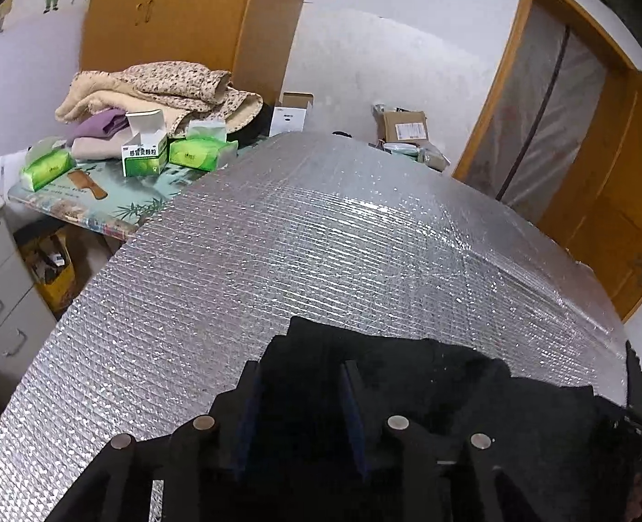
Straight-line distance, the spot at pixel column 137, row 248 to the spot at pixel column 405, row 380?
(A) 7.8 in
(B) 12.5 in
A
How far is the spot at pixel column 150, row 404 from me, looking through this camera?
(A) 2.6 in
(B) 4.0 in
B
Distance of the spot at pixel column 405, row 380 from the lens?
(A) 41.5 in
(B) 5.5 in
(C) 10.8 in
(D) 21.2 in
B
